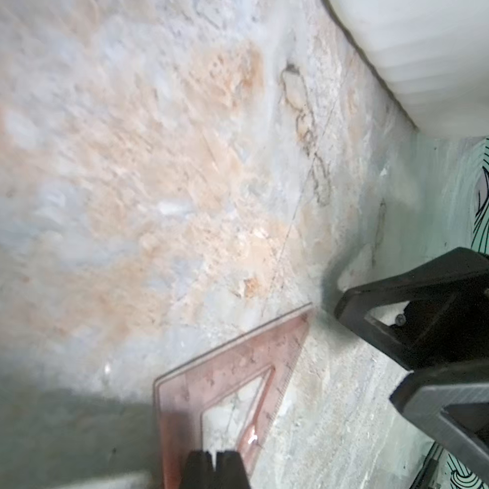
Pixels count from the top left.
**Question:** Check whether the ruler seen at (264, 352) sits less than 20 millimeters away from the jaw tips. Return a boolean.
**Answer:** False

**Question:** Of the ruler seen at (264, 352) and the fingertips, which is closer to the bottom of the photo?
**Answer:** The fingertips

